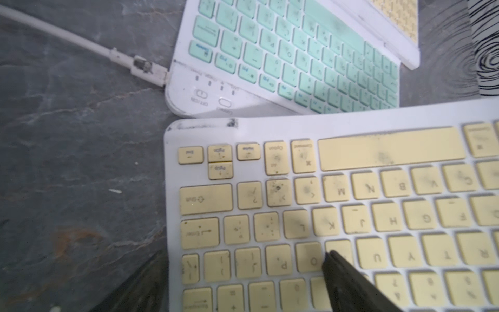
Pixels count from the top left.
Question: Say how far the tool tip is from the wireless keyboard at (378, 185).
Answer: 8.0 cm.

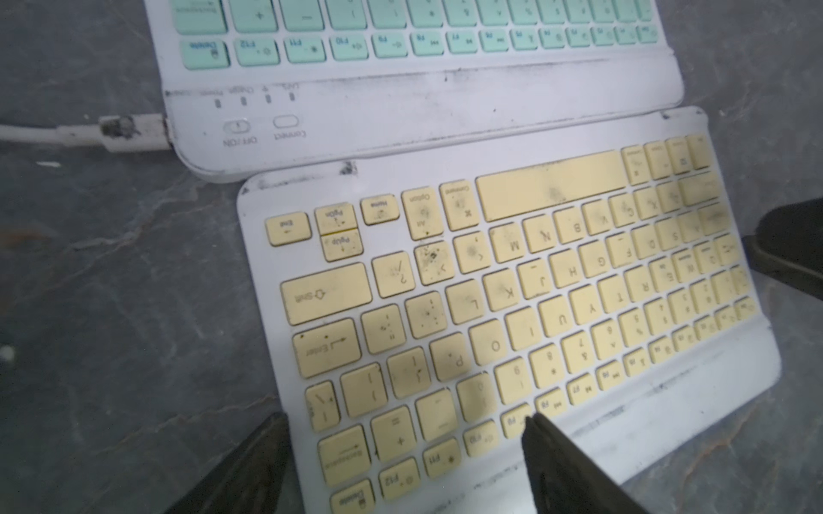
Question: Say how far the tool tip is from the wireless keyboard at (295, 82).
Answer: 12.0 cm.

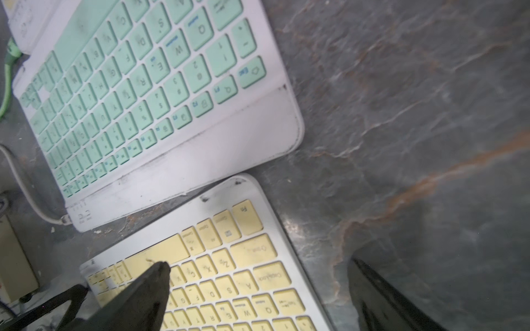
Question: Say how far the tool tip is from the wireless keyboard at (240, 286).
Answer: 3.8 cm.

